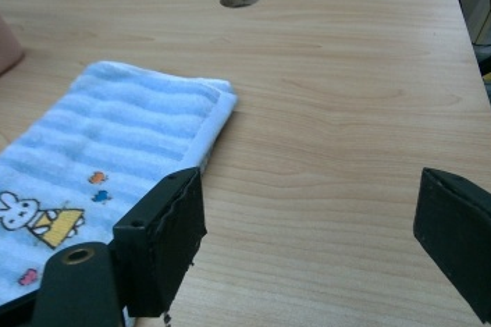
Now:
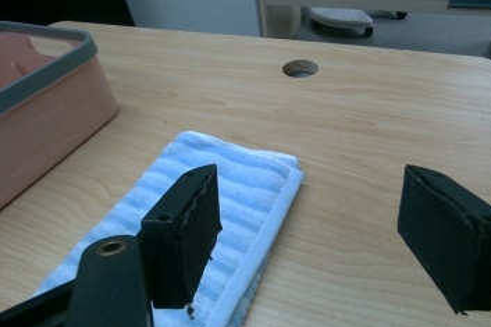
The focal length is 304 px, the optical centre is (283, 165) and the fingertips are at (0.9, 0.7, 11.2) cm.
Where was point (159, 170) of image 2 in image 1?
[65, 107]
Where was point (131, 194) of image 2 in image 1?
[27, 134]
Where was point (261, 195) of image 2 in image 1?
[185, 121]
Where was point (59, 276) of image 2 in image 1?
out of view
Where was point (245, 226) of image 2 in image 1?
[165, 155]
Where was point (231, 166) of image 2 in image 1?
[152, 96]
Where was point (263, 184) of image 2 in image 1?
[187, 109]
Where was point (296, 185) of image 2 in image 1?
[228, 110]
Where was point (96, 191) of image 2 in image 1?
out of view
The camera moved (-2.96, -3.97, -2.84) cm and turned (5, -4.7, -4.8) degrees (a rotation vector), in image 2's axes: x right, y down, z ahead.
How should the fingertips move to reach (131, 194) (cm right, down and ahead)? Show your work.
In image 1: (27, 134)
Lens distortion: small
Corrected for the turn = (27, 134) rotated by (-5, 4.7, 4.8) degrees = (71, 143)
Shift in x = 71 - 131 = -60 px
Pixels from centre = 71 - 283 = -212 px
Depth = (focal length * move right - pixels from centre * move ahead) / shift = (304 * (-2.96) - (-212) * (-2.84)) / (-60) = (-899.84 - 602.08) / (-60) = -1501.92 / (-60) = 25.0 cm
Right of the camera = (x - centre x) * depth / focal length = (131 - 283) * 25.0 / 304 = -12.5 cm
Down from the camera = (y - centre y) * depth / focal length = (194 - 165) * 25.0 / 304 = 2.4 cm
From the fingertips = (right, down, depth) - fingertips = (-12.5, 2.4, 25.0) - (0.9, 0.7, 11.2) = (-13.4, 1.7, 13.8) cm
If I closed now, would that point be between the fingertips? no
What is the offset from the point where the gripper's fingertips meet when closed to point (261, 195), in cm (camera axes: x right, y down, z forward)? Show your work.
In image 1: (185, 121)
Lens distortion: small
Corrected for the turn = (185, 121) rotated by (-5, 4.7, 4.8) degrees = (215, 142)
Shift in y = 142 - 195 = -53 px
Pixels from centre = 142 - 165 = -23 px
Depth = (focal length * move down - pixels from centre * move ahead) / shift = (304 * (-3.97) - (-23) * (-2.84)) / (-53) = (-1206.88 - 65.32) / (-53) = -1272.2 / (-53) = 24.0 cm
Right of the camera = (x - centre x) * depth / focal length = (261 - 283) * 24.0 / 304 = -1.7 cm
Down from the camera = (y - centre y) * depth / focal length = (195 - 165) * 24.0 / 304 = 2.4 cm
From the fingertips = (right, down, depth) - fingertips = (-1.7, 2.4, 24.0) - (0.9, 0.7, 11.2) = (-2.6, 1.7, 12.8) cm
If I closed now, would that point be between the fingertips? no
